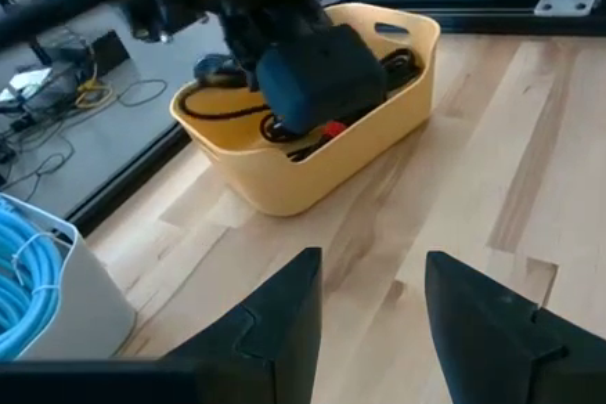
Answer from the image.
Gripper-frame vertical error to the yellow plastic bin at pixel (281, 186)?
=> down: 4.7 centimeters
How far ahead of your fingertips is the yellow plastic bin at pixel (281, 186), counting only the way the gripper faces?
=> approx. 19.6 centimeters
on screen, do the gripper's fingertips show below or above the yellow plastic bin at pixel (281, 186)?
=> below
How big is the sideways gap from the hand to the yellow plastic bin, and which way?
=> left: 4.6 centimeters
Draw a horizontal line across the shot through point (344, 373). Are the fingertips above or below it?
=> above
